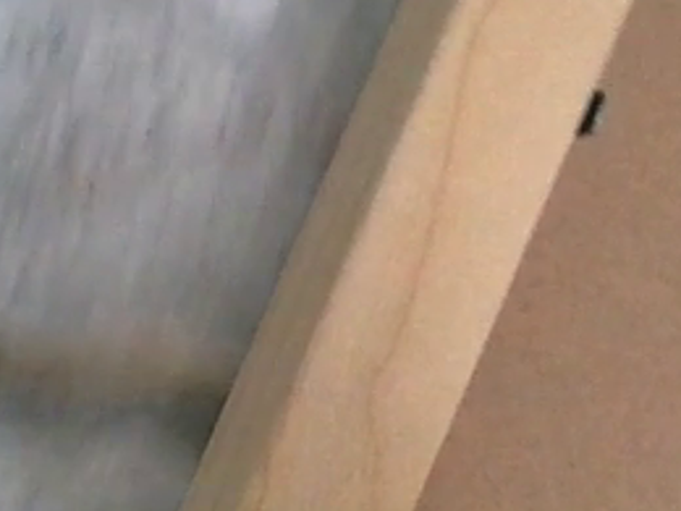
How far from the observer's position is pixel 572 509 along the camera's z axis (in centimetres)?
11.0

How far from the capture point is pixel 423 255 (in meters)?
0.090

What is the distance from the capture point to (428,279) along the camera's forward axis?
91 millimetres

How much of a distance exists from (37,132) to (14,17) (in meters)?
0.010

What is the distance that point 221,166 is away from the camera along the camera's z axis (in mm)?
98

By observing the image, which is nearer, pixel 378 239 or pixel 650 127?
pixel 378 239

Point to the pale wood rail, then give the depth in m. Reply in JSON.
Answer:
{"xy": [436, 210], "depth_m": 0.091}

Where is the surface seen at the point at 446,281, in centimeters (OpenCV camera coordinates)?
(0.9, 0.2, 9.2)

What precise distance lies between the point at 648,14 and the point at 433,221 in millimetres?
39

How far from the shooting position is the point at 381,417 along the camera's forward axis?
90 mm

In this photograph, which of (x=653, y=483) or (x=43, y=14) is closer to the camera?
(x=43, y=14)

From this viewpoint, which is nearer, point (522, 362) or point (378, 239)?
point (378, 239)

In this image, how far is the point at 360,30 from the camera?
0.103 m

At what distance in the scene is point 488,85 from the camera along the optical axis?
9.2cm

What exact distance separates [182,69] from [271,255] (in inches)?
0.77

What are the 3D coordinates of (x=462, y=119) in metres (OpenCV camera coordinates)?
(0.010, -0.011, 0.091)

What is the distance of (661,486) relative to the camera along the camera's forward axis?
114 millimetres

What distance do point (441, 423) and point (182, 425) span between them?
0.97 inches
